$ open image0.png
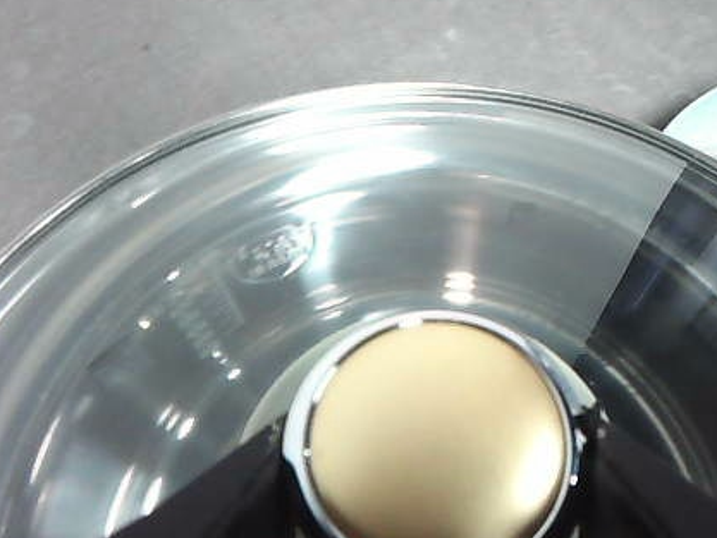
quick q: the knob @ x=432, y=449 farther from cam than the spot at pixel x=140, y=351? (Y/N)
N
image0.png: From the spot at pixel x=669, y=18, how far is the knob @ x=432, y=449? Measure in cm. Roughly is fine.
38 cm
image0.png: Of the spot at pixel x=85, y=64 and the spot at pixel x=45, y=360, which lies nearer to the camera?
the spot at pixel x=45, y=360
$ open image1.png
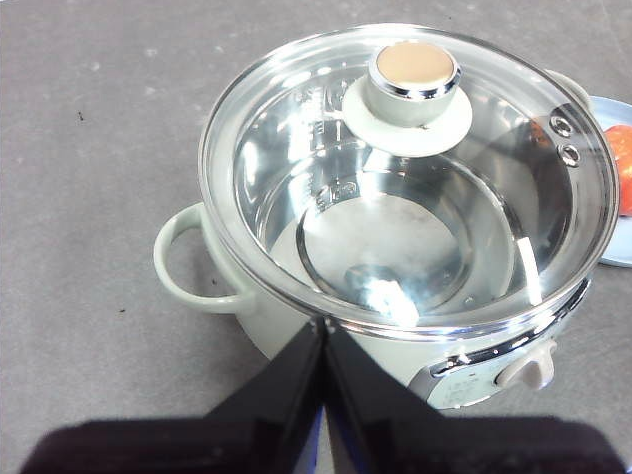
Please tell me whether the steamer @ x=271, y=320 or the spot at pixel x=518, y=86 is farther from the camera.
the spot at pixel x=518, y=86
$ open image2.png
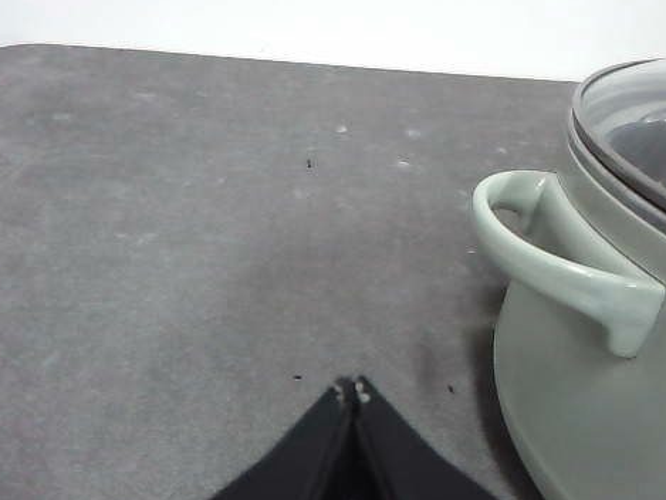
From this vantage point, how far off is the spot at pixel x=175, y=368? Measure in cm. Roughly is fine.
30 cm
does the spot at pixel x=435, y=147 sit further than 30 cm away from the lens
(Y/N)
Y
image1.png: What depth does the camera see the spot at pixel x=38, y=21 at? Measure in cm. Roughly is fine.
59 cm
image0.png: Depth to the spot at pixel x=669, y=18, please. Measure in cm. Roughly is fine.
41 cm
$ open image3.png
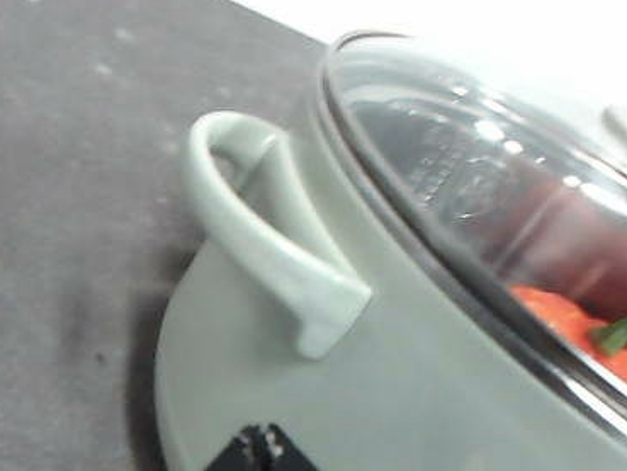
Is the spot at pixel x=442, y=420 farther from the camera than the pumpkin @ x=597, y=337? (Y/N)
N
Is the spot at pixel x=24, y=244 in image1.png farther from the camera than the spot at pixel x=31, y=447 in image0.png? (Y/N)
Y
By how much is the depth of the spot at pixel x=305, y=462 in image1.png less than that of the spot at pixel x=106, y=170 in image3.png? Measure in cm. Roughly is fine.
30 cm
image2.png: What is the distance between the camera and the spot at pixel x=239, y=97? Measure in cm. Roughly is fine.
63 cm
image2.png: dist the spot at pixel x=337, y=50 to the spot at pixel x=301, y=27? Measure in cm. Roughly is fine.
5 cm
